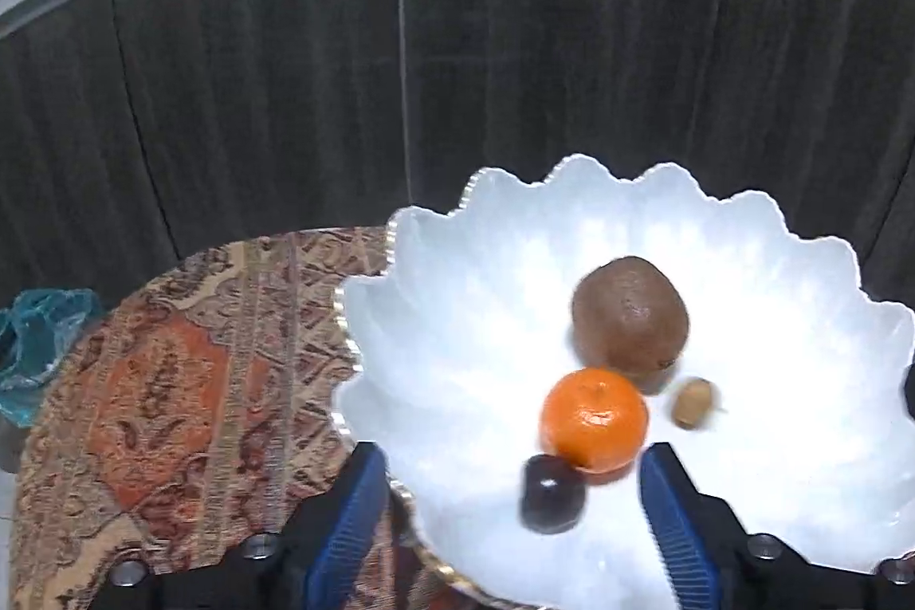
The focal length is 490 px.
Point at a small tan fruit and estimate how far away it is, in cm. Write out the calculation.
Position in the image: (694, 403)
Opposite edges: (682, 428), (705, 379)
Span in pixels = √((705 − 682)² + (428 − 379)²) = 54 px
Actual span ≈ 2.6 cm
Distance = focal length × actual span / span in pixels = 490 × 2.6 / 54 = 23.6 cm
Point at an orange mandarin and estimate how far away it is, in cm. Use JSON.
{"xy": [594, 419], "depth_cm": 18.9}
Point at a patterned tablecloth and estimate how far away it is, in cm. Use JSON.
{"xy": [200, 406], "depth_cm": 22.1}
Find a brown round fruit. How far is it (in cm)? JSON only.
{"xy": [630, 322], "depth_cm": 22.0}
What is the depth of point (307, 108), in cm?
56.6
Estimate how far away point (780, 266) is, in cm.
26.7
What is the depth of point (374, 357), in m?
0.191
